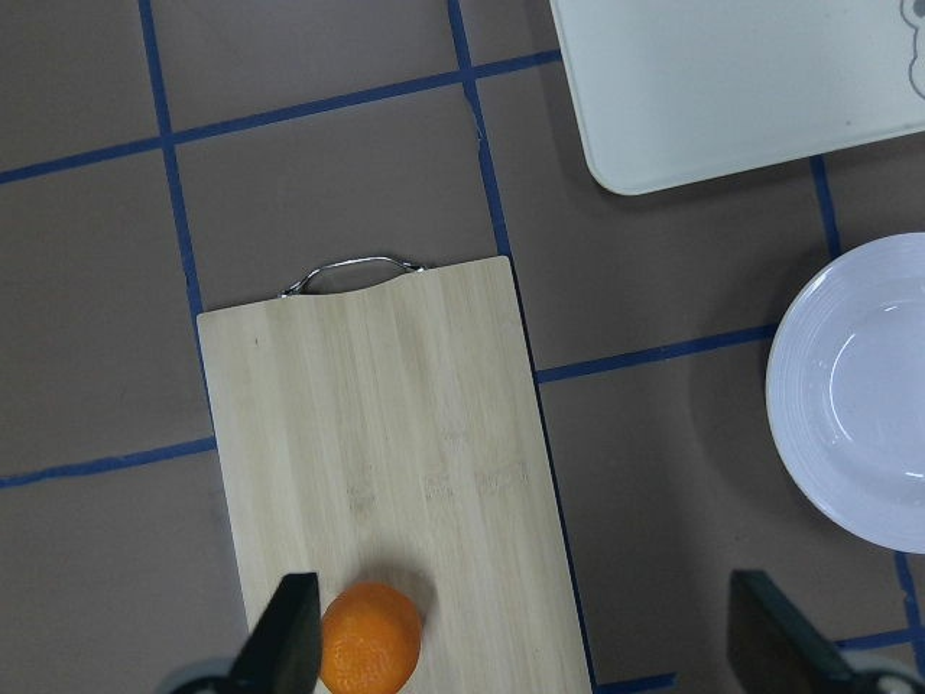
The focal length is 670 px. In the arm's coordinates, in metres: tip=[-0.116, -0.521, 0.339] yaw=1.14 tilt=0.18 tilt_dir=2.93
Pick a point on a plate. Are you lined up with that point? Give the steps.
Plate: pixel (846, 365)
Where the gripper would land: (507, 457)
Gap right in the image ≈ 0.246 m
Gap up in the image ≈ 0.064 m
Image right, in the arm's axes = (cos(yaw), sin(yaw)) = (cos(1.14), sin(1.14)) = (0.418, 0.909)
Image up, in the arm's axes = (-sin(yaw), cos(yaw)) = (-0.909, 0.418)
Move = gap right * image right + gap up * image up = 0.246 * (0.418, 0.909) + 0.064 * (-0.909, 0.418) = (0.045, 0.250) m
New position = tip + move = (-0.116, -0.521) + (0.045, 0.250) = (-0.071, -0.271) m
Distance to move = sqrt(0.045^2 + 0.250^2) = 0.254 m
Lined up (within 0.02 m)? 0.254 >= 0.02, so no
